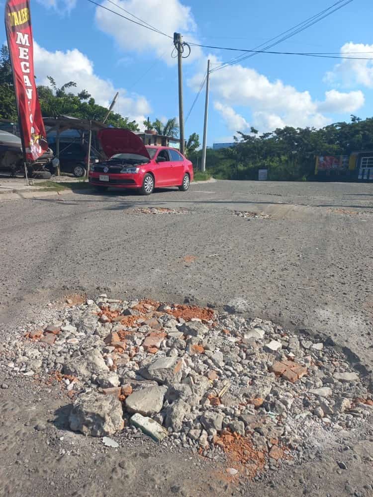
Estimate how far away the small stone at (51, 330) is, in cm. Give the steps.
Edges: (45, 328), (60, 331)
Real size ≈ 11.7 cm
Size in pixels = √((60 - 45)² + (331 - 328)²) = 15 px
Focal length ≈ 410 px
Distance = focal length · real size / size in pixels = 410 · 11.7 / 15 = 319.8 cm
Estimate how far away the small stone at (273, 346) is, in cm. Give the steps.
Edges: (265, 346), (282, 346)
Real size ≈ 13.0 cm
Size in pixels = 282 - 265 = 17 px
Distance = focal length · real size / size in pixels = 410 · 13.0 / 17 = 313.5 cm
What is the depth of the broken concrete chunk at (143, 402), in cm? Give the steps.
Edges: (125, 400), (163, 400)
Real size ≈ 22.6 cm
Size in pixels = 163 - 125 = 38 px
Distance = focal length · real size / size in pixels = 410 · 22.6 / 38 = 243.8 cm
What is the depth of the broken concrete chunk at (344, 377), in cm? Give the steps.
Edges: (333, 377), (358, 377)
Real size ≈ 17.3 cm
Size in pixels = 358 - 333 = 25 px
Distance = focal length · real size / size in pixels = 410 · 17.3 / 25 = 283.7 cm
